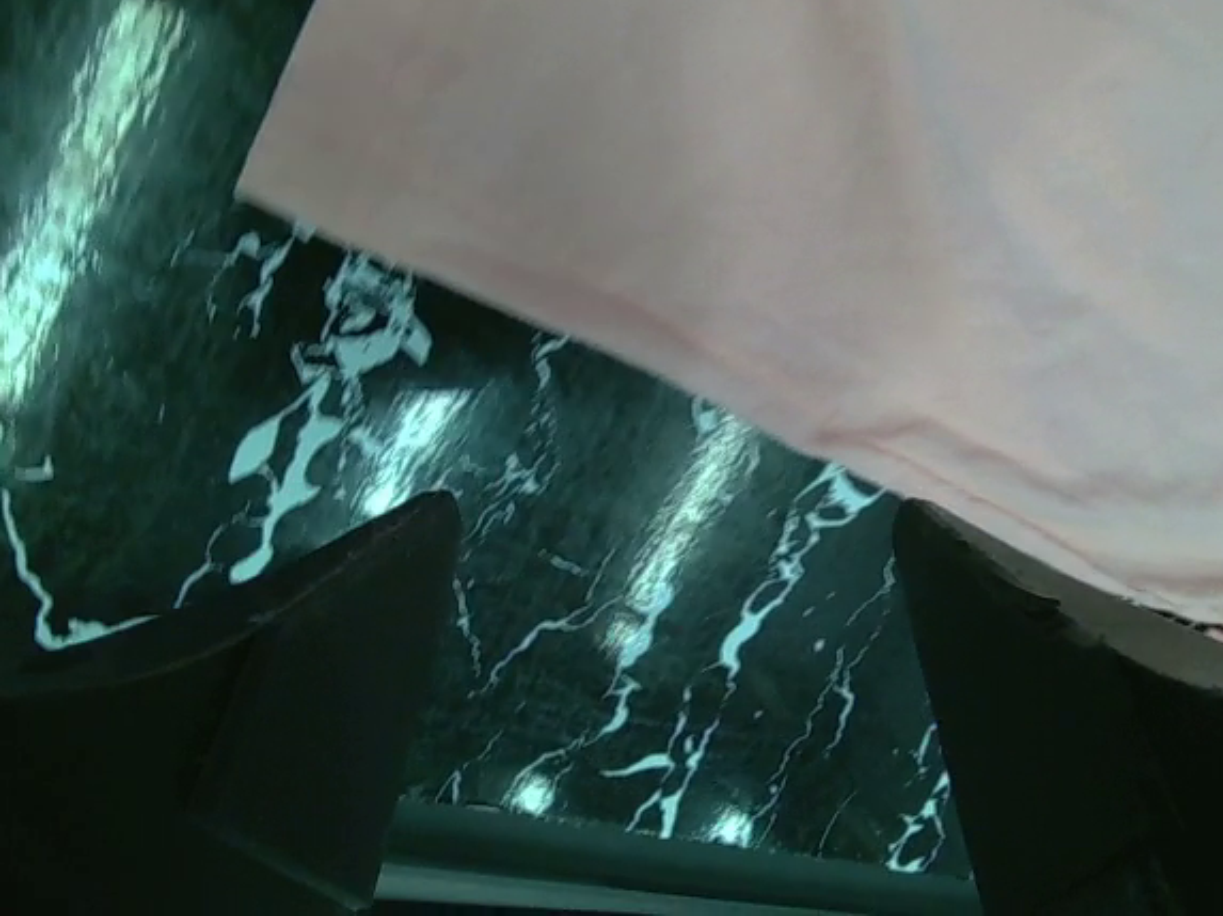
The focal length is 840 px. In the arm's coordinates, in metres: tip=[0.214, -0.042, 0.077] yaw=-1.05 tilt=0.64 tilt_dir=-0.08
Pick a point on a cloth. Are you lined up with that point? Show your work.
Cloth: at (965, 184)
Where the gripper would land if lowered straight down: (573, 402)
Error right in the image ≈ 0.111 m
Error up in the image ≈ 0.051 m
Image right, in the arm's axes = (cos(yaw), sin(yaw)) = (cos(-1.05), sin(-1.05)) = (0.498, -0.867)
Image up, in the arm's axes = (-sin(yaw), cos(yaw)) = (0.867, 0.498)
Move = error right × image right + error up × image up = 0.111 × (0.498, -0.867) + 0.051 × (0.867, 0.498) = (0.099, -0.071) m
Goal = tip + move = (0.214, -0.042) + (0.099, -0.071) = (0.313, -0.113) m
Length of the move = √(0.099² + (-0.071)²) = 0.122 m
Lined up (within 0.02 m)? 0.122 ≥ 0.02, so no
